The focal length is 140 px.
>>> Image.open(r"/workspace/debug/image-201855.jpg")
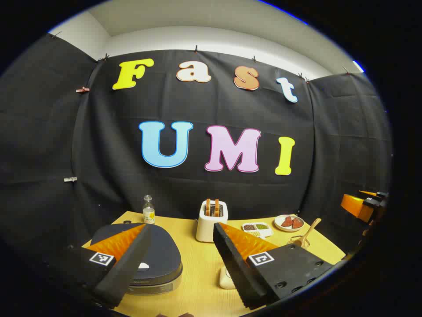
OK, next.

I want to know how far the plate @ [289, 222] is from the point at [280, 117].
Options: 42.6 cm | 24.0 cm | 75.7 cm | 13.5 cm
75.7 cm

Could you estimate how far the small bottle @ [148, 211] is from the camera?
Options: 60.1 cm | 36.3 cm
60.1 cm

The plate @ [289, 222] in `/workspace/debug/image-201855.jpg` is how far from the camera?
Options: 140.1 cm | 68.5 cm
68.5 cm

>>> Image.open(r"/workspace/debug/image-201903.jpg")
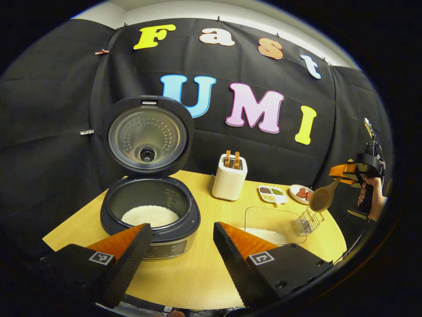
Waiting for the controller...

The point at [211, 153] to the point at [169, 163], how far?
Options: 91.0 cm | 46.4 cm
46.4 cm

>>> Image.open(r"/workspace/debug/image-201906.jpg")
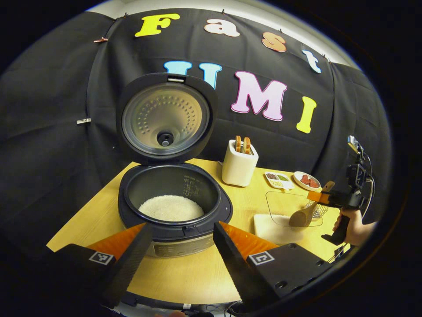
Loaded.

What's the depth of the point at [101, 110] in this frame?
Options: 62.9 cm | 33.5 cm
62.9 cm

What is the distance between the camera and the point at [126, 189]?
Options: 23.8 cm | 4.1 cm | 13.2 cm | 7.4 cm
23.8 cm

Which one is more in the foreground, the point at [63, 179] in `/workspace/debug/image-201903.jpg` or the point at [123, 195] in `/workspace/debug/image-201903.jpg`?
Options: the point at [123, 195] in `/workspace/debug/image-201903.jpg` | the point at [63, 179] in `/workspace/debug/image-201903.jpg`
the point at [123, 195] in `/workspace/debug/image-201903.jpg`

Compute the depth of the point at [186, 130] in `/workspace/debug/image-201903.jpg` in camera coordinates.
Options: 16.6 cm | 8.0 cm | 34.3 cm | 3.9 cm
34.3 cm

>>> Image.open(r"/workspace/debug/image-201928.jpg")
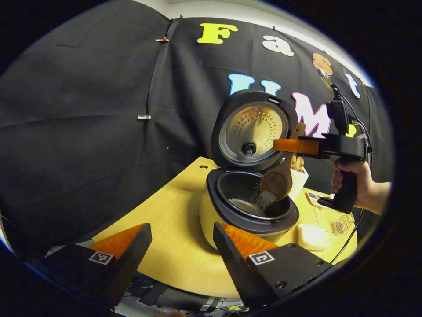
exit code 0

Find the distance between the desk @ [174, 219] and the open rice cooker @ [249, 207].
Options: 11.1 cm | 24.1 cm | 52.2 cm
24.1 cm

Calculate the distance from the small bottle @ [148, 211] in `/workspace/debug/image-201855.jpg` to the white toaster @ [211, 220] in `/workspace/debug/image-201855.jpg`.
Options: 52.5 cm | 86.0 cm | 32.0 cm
32.0 cm

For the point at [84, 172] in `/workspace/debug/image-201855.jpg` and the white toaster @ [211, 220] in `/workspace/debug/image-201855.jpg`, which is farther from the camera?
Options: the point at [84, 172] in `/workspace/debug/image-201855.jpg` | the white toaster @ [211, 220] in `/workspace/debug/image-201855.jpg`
the point at [84, 172] in `/workspace/debug/image-201855.jpg`

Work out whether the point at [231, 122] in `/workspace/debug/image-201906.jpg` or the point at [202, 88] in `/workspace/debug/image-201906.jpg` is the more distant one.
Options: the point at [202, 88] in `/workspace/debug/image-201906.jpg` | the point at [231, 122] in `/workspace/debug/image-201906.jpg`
the point at [231, 122] in `/workspace/debug/image-201906.jpg`

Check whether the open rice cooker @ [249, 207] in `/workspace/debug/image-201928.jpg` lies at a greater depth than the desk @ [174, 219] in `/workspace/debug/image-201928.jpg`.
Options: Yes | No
Yes

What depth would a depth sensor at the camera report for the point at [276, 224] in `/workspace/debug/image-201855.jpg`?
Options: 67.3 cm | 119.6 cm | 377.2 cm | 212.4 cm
67.3 cm

